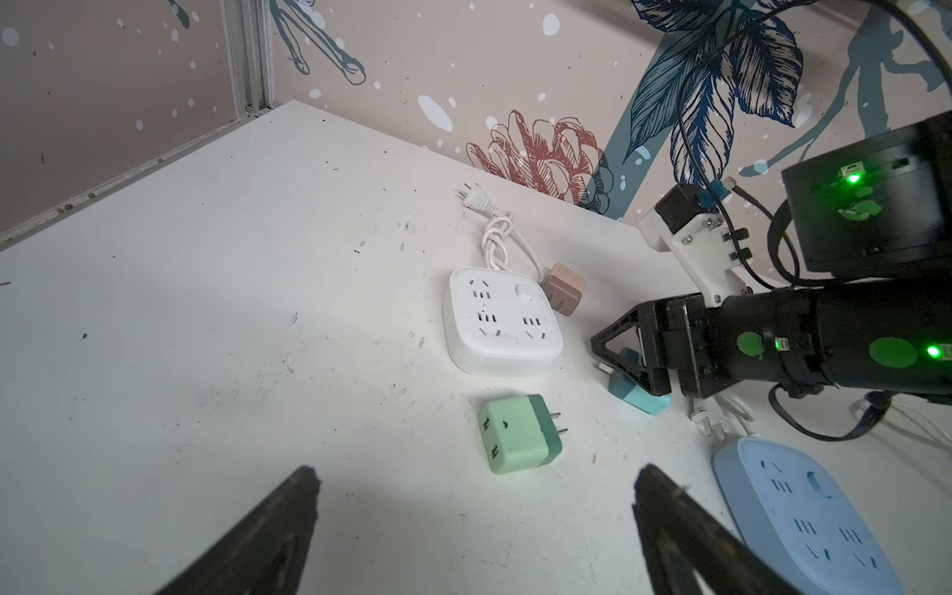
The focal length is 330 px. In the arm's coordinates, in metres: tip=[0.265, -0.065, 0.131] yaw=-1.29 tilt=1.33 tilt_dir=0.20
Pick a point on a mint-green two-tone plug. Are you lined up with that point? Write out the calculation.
Mint-green two-tone plug: pixel (514, 432)
Where the gripper would land if lowered straight down: (395, 581)
Gap right in the picture ≈ 0.062 m
Gap up in the picture ≈ 0.071 m
Picture right, in the arm's axes = (cos(yaw), sin(yaw)) = (cos(-1.29), sin(-1.29)) = (0.277, -0.961)
Picture up, in the arm's axes = (-sin(yaw), cos(yaw)) = (0.961, 0.277)
Move = gap right × picture right + gap up × picture up = 0.062 × (0.277, -0.961) + 0.071 × (0.961, 0.277) = (0.085, -0.040) m
New position = tip + move = (0.265, -0.065) + (0.085, -0.040) = (0.350, -0.105) m
Distance to move = √(0.085² + (-0.040)²) = 0.094 m
Lined up (within 0.02 m)? 0.094 ≥ 0.02, so no
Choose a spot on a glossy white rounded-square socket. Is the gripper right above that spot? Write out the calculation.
Glossy white rounded-square socket: pixel (499, 318)
Where the gripper would land if lowered straight down: (395, 581)
Gap right in the picture ≈ 0.056 m
Gap up in the picture ≈ 0.161 m
Picture right, in the arm's axes = (cos(yaw), sin(yaw)) = (cos(-1.29), sin(-1.29)) = (0.277, -0.961)
Picture up, in the arm's axes = (-sin(yaw), cos(yaw)) = (0.961, 0.277)
Move = gap right × picture right + gap up × picture up = 0.056 × (0.277, -0.961) + 0.161 × (0.961, 0.277) = (0.170, -0.009) m
New position = tip + move = (0.265, -0.065) + (0.170, -0.009) = (0.435, -0.074) m
Distance to move = √(0.170² + (-0.009)²) = 0.170 m
Lined up (within 0.02 m)? 0.170 ≥ 0.02, so no
